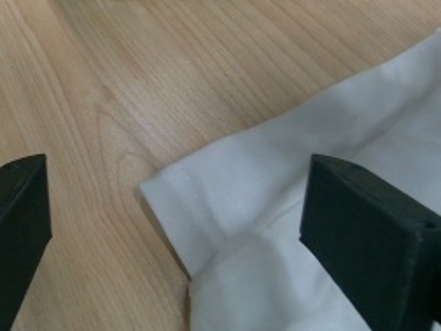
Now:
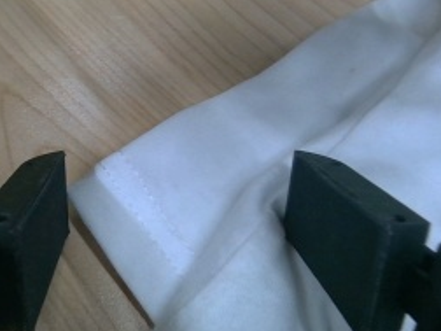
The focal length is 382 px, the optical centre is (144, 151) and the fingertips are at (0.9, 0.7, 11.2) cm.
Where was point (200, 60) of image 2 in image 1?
[242, 99]
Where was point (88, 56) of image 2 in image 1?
[160, 90]
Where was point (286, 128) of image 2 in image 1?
[302, 153]
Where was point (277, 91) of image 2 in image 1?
[298, 127]
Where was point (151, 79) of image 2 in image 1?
[204, 111]
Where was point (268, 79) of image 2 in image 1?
[292, 117]
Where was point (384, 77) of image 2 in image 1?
[380, 124]
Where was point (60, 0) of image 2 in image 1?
[142, 46]
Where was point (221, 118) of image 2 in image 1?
[255, 143]
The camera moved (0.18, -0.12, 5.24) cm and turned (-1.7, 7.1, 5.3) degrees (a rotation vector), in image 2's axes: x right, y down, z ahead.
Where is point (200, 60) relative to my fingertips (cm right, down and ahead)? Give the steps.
Match in image 1: (242, 99)
Lens distortion: small
Without the rotation = (242, 99) rotated by (1.7, -7.1, -5.3) degrees = (188, 82)
Parallax in y = 82 - 60 = 22 px
Pixels from centre = 82 - 151 = -69 px
Depth = (focal length * move down - pixels from centre * move ahead) / parallax = (382 * (-0.12) - (-69) * 5.24) / 22 = (-45.84 - (-361.56)) / 22 = 315.72 / 22 = 14.4 cm
Right of the camera = (x - centre x) * depth / focal length = (200 - 144) * 14.4 / 382 = 2.1 cm
Down from the camera = (y - centre y) * depth / focal length = (60 - 151) * 14.4 / 382 = -3.4 cm
From the fingertips = (right, down, depth) - fingertips = (2.1, -3.4, 14.4) - (0.9, 0.7, 11.2) = (1.2, -4.1, 3.2) cm
If I closed now, would that point be between the fingertips? no
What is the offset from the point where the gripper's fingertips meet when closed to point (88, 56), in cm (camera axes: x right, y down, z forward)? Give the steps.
Match in image 1: (160, 90)
Lens distortion: small
Without the rotation = (160, 90) rotated by (1.7, -7.1, -5.3) degrees = (106, 79)
Parallax in y = 79 - 56 = 23 px
Pixels from centre = 79 - 151 = -72 px
Depth = (focal length * move down - pixels from centre * move ahead) / parallax = (382 * (-0.12) - (-72) * 5.24) / 23 = (-45.84 - (-377.28)) / 23 = 331.44 / 23 = 14.4 cm
Right of the camera = (x - centre x) * depth / focal length = (88 - 144) * 14.4 / 382 = -2.1 cm
Down from the camera = (y - centre y) * depth / focal length = (56 - 151) * 14.4 / 382 = -3.6 cm
From the fingertips = (right, down, depth) - fingertips = (-2.1, -3.6, 14.4) - (0.9, 0.7, 11.2) = (-3.0, -4.3, 3.2) cm
If I closed now, would that point be between the fingertips? no
